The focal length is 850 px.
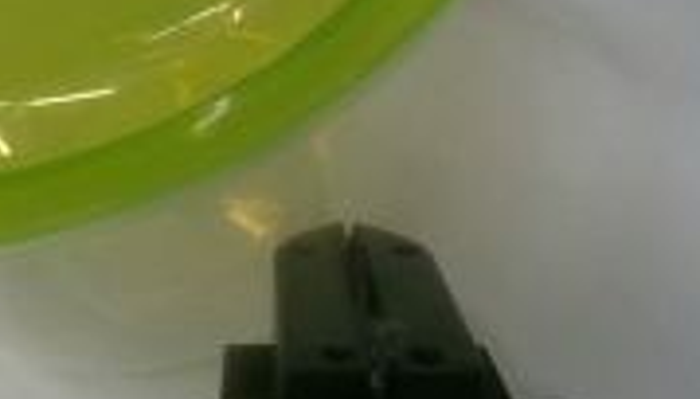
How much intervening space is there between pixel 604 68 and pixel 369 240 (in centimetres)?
8.0

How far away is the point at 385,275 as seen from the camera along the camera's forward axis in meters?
0.09

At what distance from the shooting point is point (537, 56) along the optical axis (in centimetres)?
16.3

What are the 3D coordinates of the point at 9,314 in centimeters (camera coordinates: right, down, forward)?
(-5.7, 1.9, 13.5)

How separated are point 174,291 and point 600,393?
6.6 cm

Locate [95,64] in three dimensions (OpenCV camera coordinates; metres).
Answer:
(-0.047, -0.025, 0.155)

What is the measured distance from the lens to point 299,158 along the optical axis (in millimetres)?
143

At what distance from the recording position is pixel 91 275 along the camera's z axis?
0.13m

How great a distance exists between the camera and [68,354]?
0.12 metres

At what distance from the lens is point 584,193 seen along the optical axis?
0.15 metres

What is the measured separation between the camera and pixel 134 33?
15.8cm

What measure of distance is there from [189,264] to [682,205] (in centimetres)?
8.1

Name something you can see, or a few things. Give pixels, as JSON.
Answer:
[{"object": "lime-green lid", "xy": [60, 44]}]

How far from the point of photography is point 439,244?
14.4 centimetres
